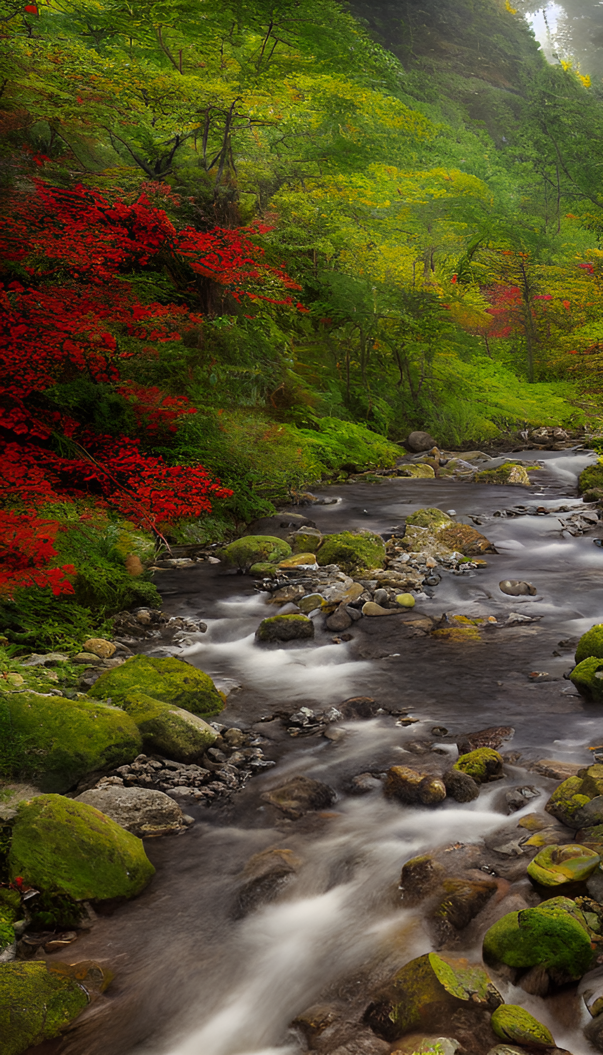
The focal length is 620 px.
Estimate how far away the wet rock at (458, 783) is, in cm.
430.1
